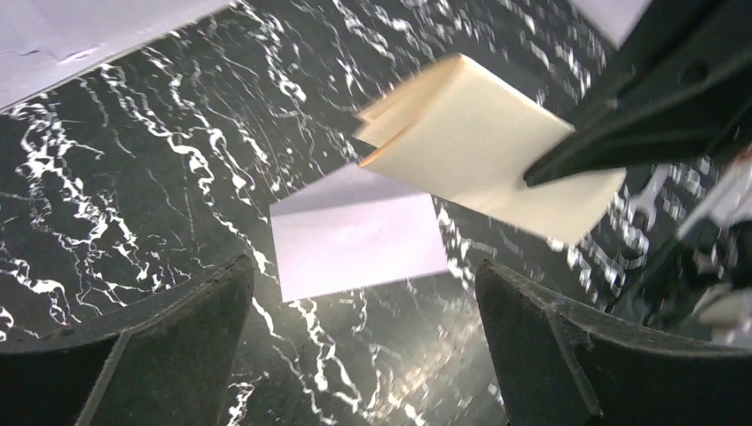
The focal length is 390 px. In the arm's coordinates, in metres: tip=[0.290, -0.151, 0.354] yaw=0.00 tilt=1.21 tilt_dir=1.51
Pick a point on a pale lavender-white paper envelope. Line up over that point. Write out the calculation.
Pale lavender-white paper envelope: pixel (356, 232)
Spot straight below the gripper: (320, 318)
Gap right in the picture ≈ 0.042 m
Gap up in the picture ≈ 0.110 m
Picture right, in the arm's axes = (cos(yaw), sin(yaw)) = (cos(0.00), sin(0.00)) = (1.000, 0.000)
Picture up, in the arm's axes = (-sin(yaw), cos(yaw)) = (0.000, 1.000)
Move = gap right · picture right + gap up · picture up = 0.042 · (1.000, 0.000) + 0.110 · (0.000, 1.000) = (0.042, 0.110) m
New position = tip + move = (0.290, -0.151) + (0.042, 0.110) = (0.332, -0.041) m
Distance to move = √(0.042² + 0.110²) = 0.118 m
Lined up to begin with (within 0.02 m)? 0.118 ≥ 0.02, so no
